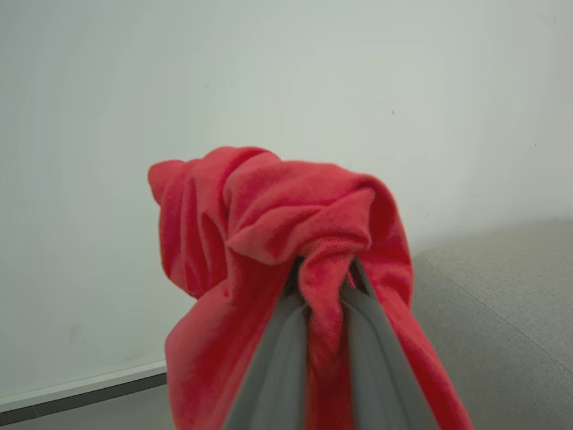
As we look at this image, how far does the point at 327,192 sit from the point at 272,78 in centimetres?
45.0

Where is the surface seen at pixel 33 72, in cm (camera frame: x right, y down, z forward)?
(-31.4, -17.7, 38.7)

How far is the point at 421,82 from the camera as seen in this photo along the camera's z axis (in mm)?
576

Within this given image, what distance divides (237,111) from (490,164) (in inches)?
27.08

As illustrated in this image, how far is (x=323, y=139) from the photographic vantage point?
21.91 inches

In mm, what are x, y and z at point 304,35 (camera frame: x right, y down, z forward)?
(29, -287, 472)

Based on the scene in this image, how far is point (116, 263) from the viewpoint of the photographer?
51.7 cm

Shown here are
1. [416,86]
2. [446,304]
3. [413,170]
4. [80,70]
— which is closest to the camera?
[80,70]

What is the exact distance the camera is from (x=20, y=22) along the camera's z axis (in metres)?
0.364

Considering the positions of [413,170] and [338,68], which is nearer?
[338,68]

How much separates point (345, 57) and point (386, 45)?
0.290 feet

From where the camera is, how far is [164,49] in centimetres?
42.3

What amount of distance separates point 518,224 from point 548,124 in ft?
1.119

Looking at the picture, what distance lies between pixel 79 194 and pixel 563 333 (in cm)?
75.8

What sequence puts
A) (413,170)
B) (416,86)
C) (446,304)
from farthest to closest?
(413,170), (416,86), (446,304)

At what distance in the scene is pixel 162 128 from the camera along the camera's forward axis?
46.1cm

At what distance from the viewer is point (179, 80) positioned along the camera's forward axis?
44.4 centimetres

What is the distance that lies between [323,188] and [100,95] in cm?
44.9

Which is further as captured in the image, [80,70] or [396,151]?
[396,151]

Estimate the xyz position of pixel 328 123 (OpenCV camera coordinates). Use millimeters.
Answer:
(80, -170, 548)

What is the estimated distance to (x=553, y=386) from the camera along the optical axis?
34.6 centimetres

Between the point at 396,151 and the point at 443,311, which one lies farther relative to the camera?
the point at 396,151

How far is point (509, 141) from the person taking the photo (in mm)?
733
